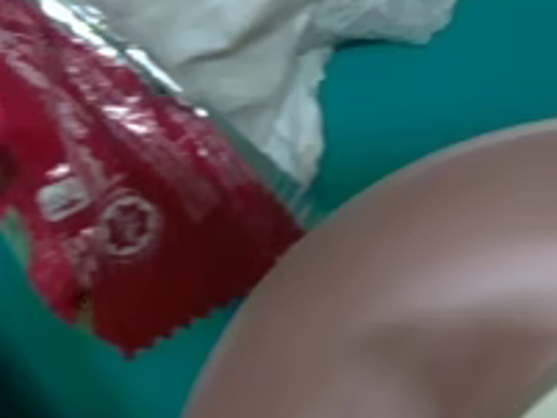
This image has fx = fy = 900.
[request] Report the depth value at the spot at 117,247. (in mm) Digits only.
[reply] 116
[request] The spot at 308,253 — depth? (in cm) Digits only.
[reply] 11.5
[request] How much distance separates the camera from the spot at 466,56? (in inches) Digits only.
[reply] 6.4
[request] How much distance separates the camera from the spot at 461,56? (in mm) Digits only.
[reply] 164
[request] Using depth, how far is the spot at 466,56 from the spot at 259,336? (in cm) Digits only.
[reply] 7.5
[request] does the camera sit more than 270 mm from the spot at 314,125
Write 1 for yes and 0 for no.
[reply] 0
